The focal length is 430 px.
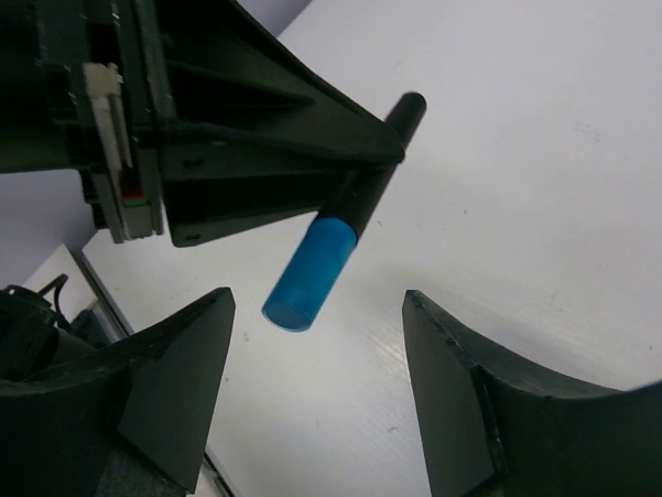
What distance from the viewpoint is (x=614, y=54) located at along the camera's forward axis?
369mm

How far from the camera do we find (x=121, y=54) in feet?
0.341

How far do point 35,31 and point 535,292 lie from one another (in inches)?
11.62

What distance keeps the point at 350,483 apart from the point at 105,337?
34.3 cm

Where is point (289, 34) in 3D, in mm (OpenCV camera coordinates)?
(-70, -355, 711)

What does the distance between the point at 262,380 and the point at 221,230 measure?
235 mm

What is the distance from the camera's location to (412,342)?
132 mm

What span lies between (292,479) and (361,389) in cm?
7.9

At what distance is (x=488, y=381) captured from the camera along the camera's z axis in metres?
0.073

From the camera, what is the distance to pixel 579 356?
259 millimetres

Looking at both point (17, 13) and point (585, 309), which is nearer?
point (17, 13)

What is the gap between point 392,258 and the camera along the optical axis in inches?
14.38

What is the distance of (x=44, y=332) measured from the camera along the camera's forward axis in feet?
1.301

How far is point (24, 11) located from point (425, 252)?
11.59 inches

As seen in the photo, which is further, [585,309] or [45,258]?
[45,258]

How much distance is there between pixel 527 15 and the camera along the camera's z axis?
451 mm

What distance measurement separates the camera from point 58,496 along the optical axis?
6.3 centimetres

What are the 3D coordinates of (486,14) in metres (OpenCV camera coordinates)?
(0.177, -0.267, 0.486)

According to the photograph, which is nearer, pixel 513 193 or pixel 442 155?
pixel 513 193

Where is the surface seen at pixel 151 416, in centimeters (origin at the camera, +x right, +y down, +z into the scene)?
(-3.6, 3.3, 8.6)

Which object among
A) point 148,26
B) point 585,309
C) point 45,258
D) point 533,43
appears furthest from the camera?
point 45,258

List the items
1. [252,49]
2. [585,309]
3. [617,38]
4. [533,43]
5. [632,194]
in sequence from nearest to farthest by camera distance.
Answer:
[252,49] < [585,309] < [632,194] < [617,38] < [533,43]

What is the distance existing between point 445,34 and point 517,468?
53.4cm
